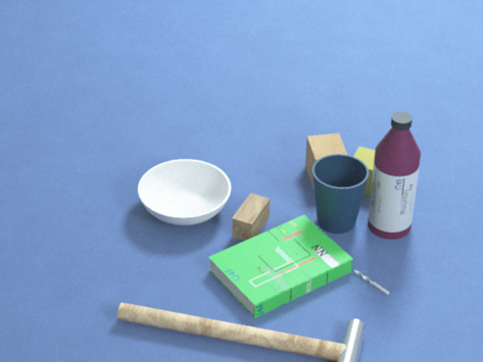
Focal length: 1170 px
Estimate the camera's range to the surface at (x=320, y=256). (in m)
Answer:
roughly 1.7 meters
Depth estimate for the block at (x=250, y=217), please. (in m)
Answer:
roughly 1.8 meters
What's the depth to the surface at (x=205, y=126)? (in m)
Answer:
roughly 2.0 meters
From where the camera sits, does the surface at (x=44, y=69) lie nearer than the bottle at (x=394, y=180)?
Answer:
no
